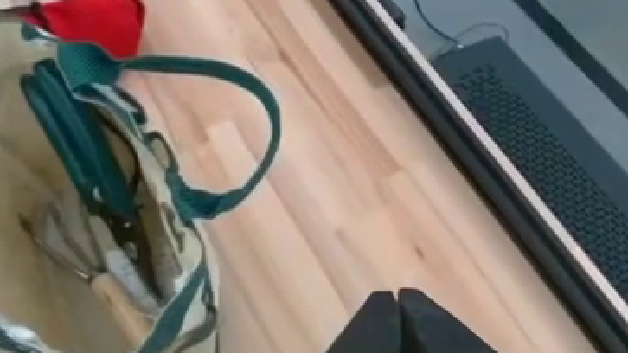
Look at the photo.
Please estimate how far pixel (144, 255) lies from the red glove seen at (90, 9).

Best guess: 207 millimeters.

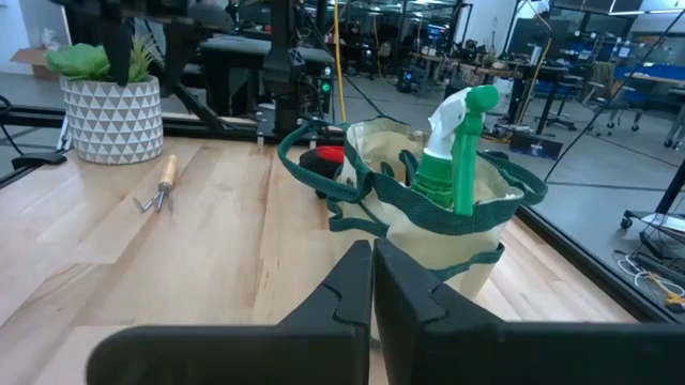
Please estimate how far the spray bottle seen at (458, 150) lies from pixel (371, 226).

Best guess: 85 millimeters.

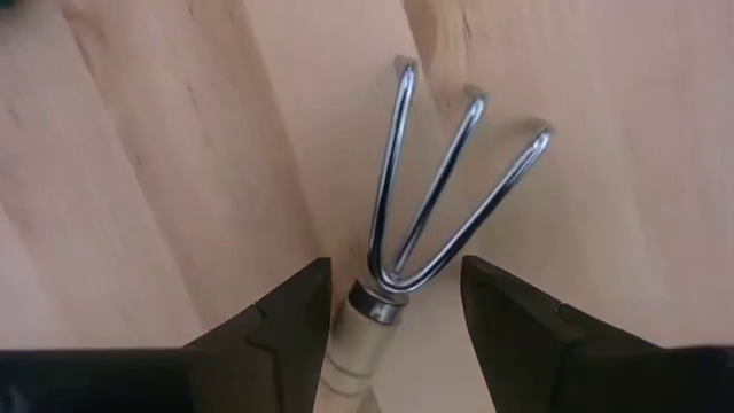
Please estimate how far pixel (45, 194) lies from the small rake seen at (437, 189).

Best guess: 122 millimeters.

